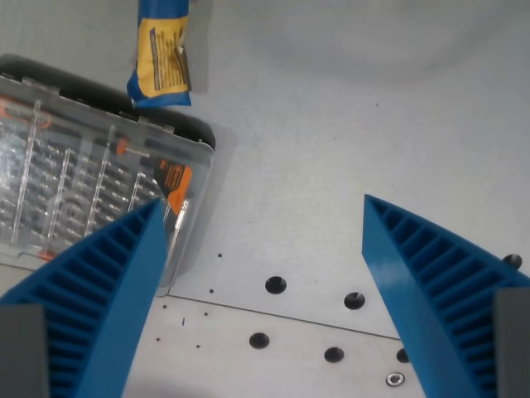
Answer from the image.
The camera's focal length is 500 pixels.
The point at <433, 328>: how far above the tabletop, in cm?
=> 27.5cm.
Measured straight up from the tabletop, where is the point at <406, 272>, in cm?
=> 25.9cm.
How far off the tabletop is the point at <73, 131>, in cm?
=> 2.0cm.
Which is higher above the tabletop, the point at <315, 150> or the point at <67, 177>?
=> The point at <67, 177>.
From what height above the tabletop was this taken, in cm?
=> 35.8cm.
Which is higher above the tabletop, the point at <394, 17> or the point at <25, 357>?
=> The point at <25, 357>.
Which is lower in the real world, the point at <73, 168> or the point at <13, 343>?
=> The point at <73, 168>.
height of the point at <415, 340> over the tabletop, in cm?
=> 26.6cm.
